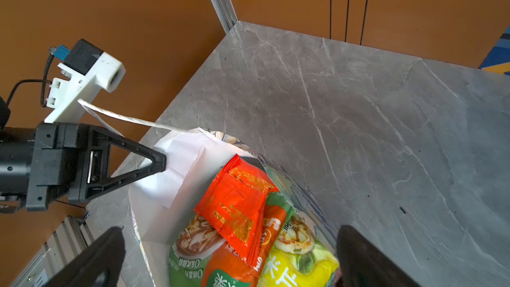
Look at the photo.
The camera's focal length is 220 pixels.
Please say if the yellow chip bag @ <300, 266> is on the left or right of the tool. Pretty sure it's right.
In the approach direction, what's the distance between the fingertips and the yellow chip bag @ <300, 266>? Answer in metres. 0.055 m or so.
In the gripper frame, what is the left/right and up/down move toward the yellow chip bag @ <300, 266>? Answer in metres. Go 0.066 m to the right and 0.116 m down.
